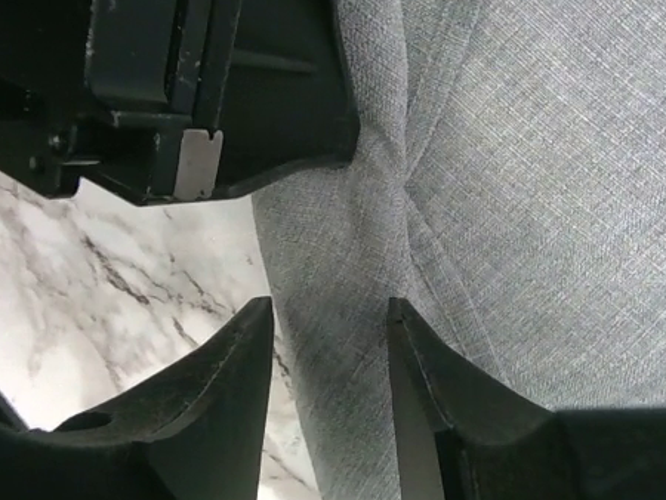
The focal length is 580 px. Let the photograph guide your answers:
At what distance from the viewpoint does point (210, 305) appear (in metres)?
0.199

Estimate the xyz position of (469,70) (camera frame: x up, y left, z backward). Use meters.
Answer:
(0.053, -0.041, -0.169)

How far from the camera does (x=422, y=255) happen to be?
18.5cm

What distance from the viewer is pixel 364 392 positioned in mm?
179

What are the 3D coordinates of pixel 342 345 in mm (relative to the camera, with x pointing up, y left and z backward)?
(-29, -3, -177)

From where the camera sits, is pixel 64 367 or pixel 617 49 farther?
pixel 64 367

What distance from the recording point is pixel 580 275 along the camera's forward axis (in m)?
0.180

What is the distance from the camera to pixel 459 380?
9.0 centimetres

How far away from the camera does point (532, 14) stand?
0.533 feet

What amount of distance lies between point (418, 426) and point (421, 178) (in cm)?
10.7

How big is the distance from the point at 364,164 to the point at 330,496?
10.8 centimetres

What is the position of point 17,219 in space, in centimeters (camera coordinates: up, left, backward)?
(1.0, 10.8, -20.1)

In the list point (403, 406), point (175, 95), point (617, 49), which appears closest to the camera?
point (175, 95)

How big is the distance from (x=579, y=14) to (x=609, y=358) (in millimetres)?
107

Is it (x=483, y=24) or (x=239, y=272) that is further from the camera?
(x=239, y=272)

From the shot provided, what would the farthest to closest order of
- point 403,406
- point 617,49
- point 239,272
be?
point 239,272
point 617,49
point 403,406

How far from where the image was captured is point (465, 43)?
0.167 metres

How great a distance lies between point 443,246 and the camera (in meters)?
0.184

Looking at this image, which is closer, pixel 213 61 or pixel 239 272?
pixel 213 61

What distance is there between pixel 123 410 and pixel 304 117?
0.251 feet

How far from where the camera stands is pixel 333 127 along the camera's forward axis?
5.70 inches

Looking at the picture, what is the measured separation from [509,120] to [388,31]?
0.046m

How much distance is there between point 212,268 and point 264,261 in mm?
23
